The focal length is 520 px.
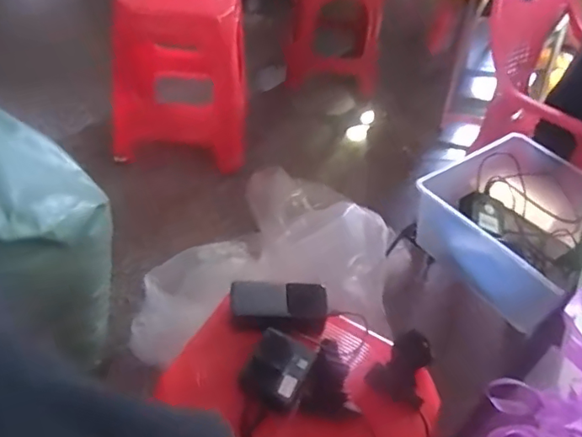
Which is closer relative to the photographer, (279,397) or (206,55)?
(279,397)

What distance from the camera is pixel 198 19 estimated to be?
4.361 ft

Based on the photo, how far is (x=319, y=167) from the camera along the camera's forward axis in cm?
166.3

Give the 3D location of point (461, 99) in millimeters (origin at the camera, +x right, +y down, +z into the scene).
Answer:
(602, -424, 1886)

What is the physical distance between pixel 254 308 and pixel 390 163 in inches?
45.77

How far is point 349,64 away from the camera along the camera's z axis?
6.343ft

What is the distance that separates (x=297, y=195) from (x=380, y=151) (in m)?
0.472

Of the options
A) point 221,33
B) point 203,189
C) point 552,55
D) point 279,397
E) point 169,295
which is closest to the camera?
point 279,397

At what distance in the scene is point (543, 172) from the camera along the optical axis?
1.053 meters

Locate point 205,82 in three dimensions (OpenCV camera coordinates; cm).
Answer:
(-28.6, -45.2, 168.8)

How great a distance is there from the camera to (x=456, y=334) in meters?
1.394

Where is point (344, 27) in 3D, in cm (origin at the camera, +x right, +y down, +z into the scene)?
(18.9, -68.2, 184.4)

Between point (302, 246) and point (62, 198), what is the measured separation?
1.470 ft

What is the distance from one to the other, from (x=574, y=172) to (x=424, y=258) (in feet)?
1.450

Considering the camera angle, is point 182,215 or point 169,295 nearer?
point 169,295

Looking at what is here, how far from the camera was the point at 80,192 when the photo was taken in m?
0.917

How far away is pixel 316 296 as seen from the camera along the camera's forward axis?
69.7 cm

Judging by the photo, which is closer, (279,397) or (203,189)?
(279,397)

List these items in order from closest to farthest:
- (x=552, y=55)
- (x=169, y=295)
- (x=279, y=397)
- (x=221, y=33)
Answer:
(x=279, y=397) → (x=169, y=295) → (x=221, y=33) → (x=552, y=55)

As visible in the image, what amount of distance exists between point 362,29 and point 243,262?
107.2 centimetres

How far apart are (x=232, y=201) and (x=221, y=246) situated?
0.270m

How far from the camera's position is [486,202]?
3.390ft

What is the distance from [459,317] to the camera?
1.396m
